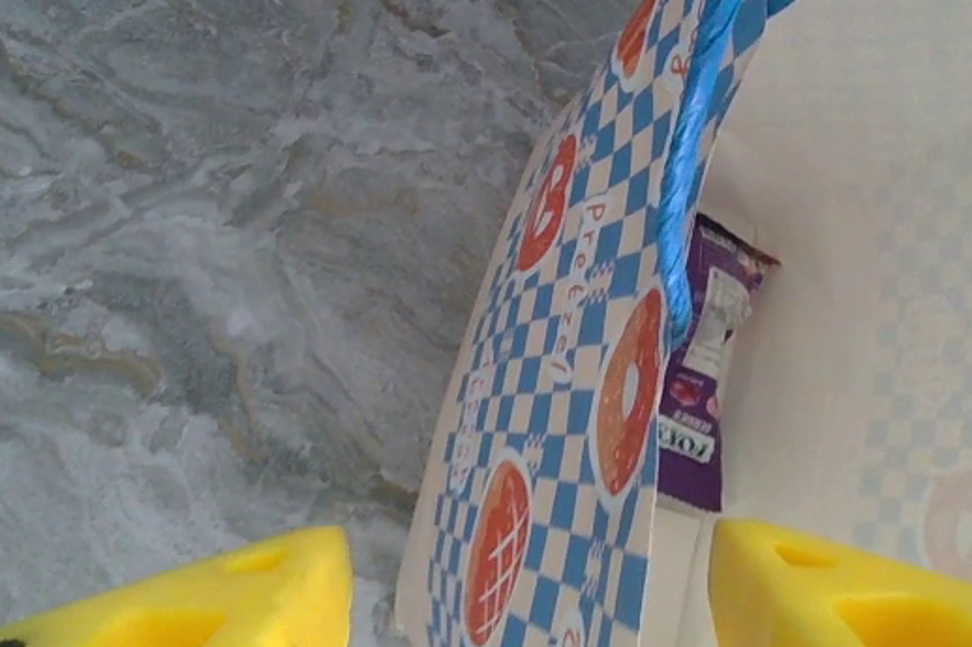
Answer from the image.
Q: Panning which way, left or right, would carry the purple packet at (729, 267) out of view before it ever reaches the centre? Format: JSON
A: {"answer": "left"}
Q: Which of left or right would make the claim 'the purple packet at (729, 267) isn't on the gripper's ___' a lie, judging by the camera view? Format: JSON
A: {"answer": "right"}
